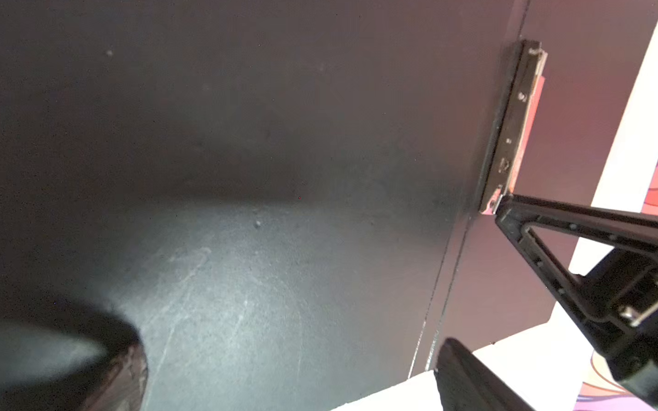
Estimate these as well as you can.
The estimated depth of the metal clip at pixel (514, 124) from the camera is 198 millimeters.
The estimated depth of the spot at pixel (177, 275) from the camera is 92 millimeters.
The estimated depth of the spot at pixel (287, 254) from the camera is 119 millimeters.
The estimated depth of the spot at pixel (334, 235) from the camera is 133 millimeters.
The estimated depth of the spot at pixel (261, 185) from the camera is 102 millimeters.
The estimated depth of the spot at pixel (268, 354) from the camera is 127 millimeters.
